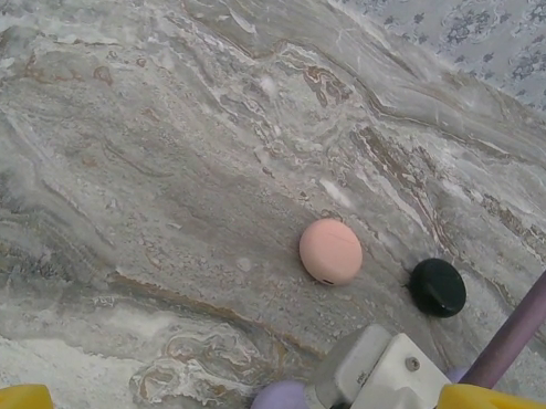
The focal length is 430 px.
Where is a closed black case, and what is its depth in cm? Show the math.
Position in the image: (438, 286)
Endpoints: (423, 260), (451, 316)
Size in the image = √((451 - 423)² + (316 - 260)²) = 63 px
Actual size ≈ 4.8 cm
Depth = focal length × actual size / size in the image = 430 × 4.8 / 63 = 32.8 cm
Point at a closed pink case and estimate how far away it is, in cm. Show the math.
Position in the image: (331, 251)
Endpoints: (330, 218), (330, 284)
Size in the image = 284 - 218 = 66 px
Actual size ≈ 4.9 cm
Depth = focal length × actual size / size in the image = 430 × 4.9 / 66 = 31.9 cm
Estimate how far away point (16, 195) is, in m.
0.249
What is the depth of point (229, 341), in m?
0.271
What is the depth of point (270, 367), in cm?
27.6
